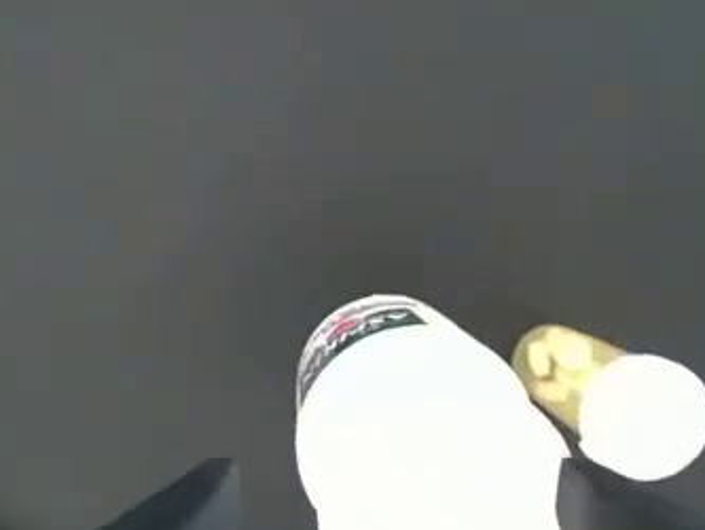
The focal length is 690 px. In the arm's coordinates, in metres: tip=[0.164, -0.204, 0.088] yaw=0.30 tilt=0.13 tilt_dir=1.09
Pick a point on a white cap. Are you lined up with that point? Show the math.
White cap: pixel (424, 461)
Spot straight below the gripper: (388, 485)
Offset right in the image ≈ 0.006 m
Offset up in the image ≈ 0.003 m
Image right, in the arm's axes = (cos(yaw), sin(yaw)) = (cos(0.30), sin(0.30)) = (0.955, 0.296)
Image up, in the arm's axes = (-sin(yaw), cos(yaw)) = (-0.296, 0.955)
Move = offset right × image right + offset up × image up = 0.006 × (0.955, 0.296) + 0.003 × (-0.296, 0.955) = (0.005, 0.005) m
Target = tip + move = (0.164, -0.204) + (0.005, 0.005) = (0.169, -0.199) m
Length of the move = √(0.005² + 0.005²) = 0.007 m
Lined up (within 0.02 m)? 0.007 < 0.02, so yes
